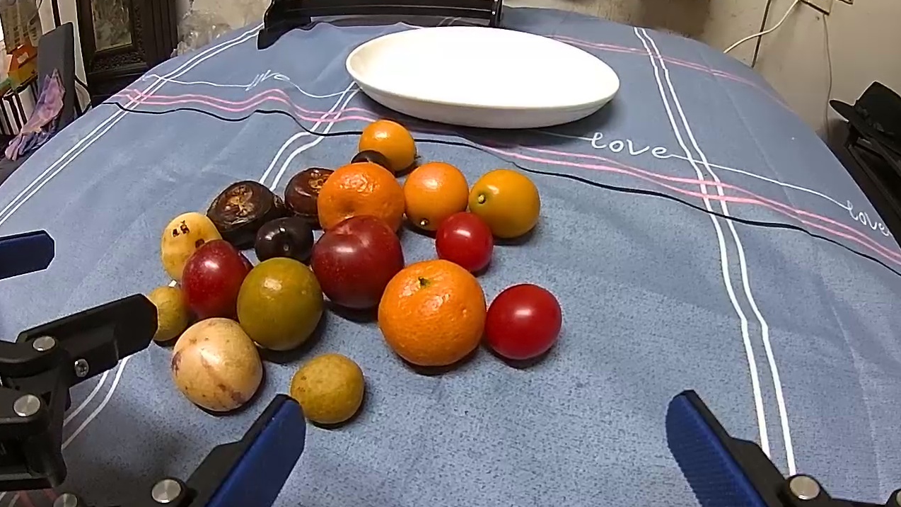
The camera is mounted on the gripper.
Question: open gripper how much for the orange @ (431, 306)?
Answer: ~4.3 cm.

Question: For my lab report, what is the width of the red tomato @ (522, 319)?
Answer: ~3.0 cm.

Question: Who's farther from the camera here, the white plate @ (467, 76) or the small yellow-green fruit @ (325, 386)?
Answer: The white plate.

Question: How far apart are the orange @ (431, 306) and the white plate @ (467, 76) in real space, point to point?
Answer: ~32.0 cm.

